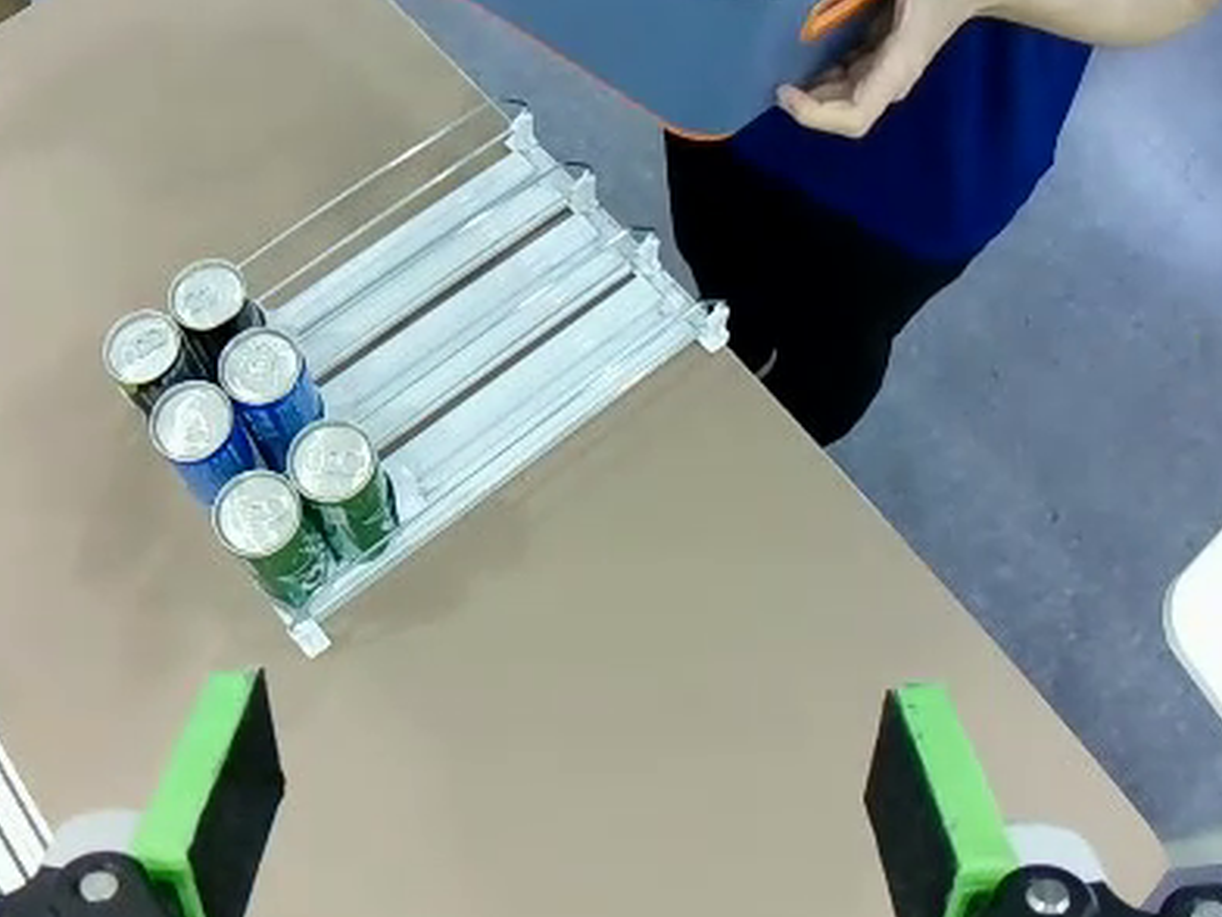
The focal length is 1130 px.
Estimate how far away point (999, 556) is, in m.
1.71
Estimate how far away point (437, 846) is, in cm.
68.0
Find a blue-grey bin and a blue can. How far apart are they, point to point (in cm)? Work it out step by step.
Blue-grey bin: at (699, 54), depth: about 54.9 cm
Blue can: at (263, 372), depth: about 66.0 cm
Difference across the image: about 29.4 cm
Depth difference = 66.0 - 54.9 = 11.1 cm
Straight-line distance = sqrt(difference across the image^2 + depth difference^2) = sqrt(29.4^2 + 11.1^2) = 31.4 cm
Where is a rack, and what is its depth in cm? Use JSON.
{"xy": [472, 319], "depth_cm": 82.8}
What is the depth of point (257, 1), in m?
0.97
